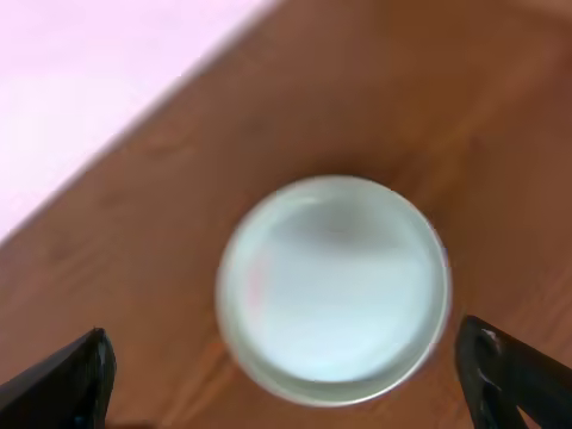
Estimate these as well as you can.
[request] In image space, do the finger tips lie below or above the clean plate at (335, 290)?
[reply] In the photo, the finger tips are below the clean plate at (335, 290).
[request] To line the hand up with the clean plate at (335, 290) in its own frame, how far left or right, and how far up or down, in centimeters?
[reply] Shift 5.0 centimeters right and 12.0 centimeters down.
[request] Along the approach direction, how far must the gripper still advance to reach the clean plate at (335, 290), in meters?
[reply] The clean plate at (335, 290): 0.194 meters.
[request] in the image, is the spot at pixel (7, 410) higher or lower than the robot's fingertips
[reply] In the image, the spot at pixel (7, 410) appears lower than the robot's fingertips.
